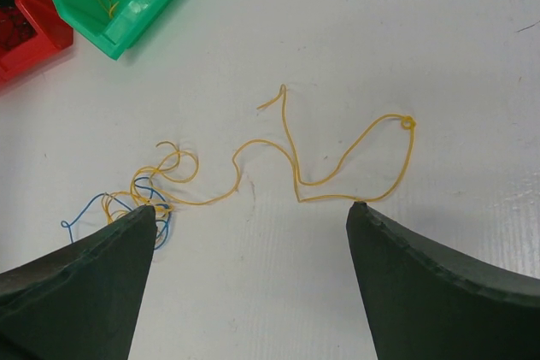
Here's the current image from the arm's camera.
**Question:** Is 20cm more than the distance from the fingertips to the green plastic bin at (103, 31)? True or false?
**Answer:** false

